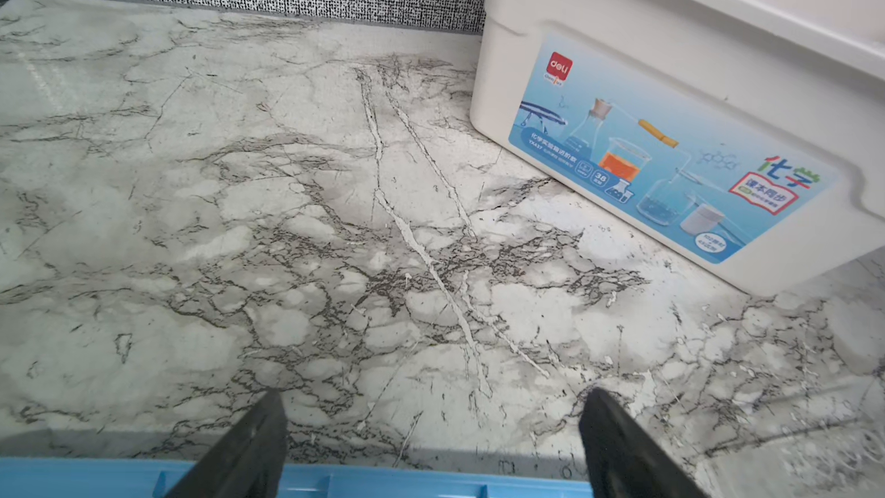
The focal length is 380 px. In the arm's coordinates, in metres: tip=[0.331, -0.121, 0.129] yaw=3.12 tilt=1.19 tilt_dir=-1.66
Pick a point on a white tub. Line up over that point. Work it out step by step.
White tub: at (747, 33)
Spot straight below the gripper: (390, 480)
Gap right in the picture ~ 0.158 m
Gap up in the picture ~ 0.157 m
Picture right, in the arm's axes = (cos(yaw), sin(yaw)) = (cos(3.12), sin(3.12)) = (-1.000, 0.022)
Picture up, in the arm's axes = (-sin(yaw), cos(yaw)) = (-0.022, -1.000)
Move = gap right * picture right + gap up * picture up = 0.158 * (-1.000, 0.022) + 0.157 * (-0.022, -1.000) = (-0.161, -0.154) m
New position = tip + move = (0.331, -0.121) + (-0.161, -0.154) = (0.170, -0.275) m
Length of the move = sqrt((-0.161)**2 + (-0.154)**2) = 0.223 m
Lined up already (within 0.02 m)? 0.223 >= 0.02, so no
